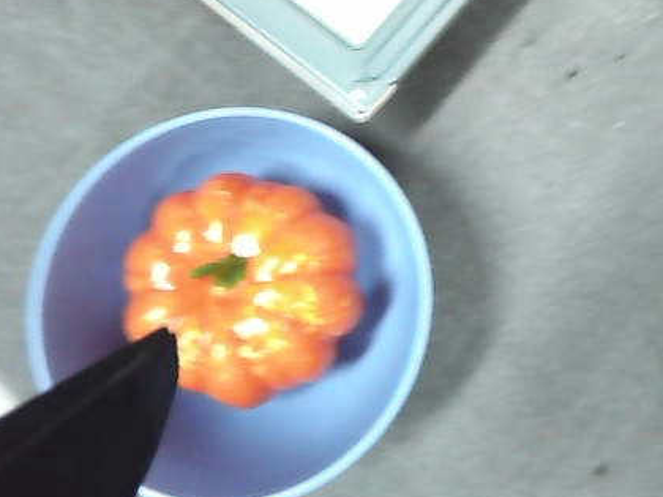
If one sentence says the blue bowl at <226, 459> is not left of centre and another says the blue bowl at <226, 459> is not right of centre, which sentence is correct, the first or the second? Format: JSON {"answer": "the second"}
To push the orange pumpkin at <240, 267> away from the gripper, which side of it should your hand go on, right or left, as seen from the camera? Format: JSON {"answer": "right"}
